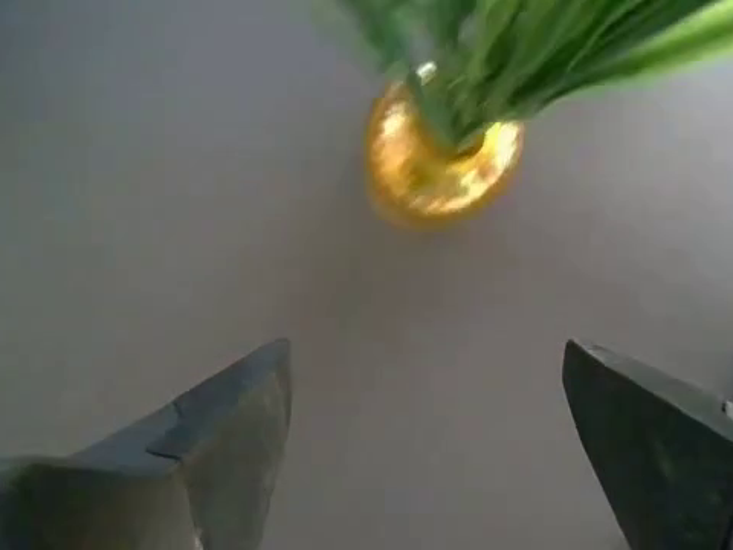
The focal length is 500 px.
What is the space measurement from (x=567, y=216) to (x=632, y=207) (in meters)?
0.038

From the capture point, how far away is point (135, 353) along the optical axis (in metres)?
0.265

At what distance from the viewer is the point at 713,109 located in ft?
0.877

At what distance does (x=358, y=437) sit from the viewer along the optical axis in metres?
0.270

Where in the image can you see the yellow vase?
(440,161)

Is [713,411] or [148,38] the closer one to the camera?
[713,411]

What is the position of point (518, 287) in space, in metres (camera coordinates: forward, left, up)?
(0.269, -0.084, -0.007)

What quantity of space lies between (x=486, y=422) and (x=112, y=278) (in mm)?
213

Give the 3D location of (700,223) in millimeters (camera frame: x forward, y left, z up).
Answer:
(270, -189, 29)

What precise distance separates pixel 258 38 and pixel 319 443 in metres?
0.215

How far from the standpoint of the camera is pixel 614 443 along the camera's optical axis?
0.081m

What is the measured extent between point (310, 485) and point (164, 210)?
0.165m

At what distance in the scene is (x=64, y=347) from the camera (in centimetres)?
26.4

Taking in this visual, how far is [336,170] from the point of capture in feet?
0.865

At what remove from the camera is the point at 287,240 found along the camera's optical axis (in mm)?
264

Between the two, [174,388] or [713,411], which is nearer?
[713,411]

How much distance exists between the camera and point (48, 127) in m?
0.259
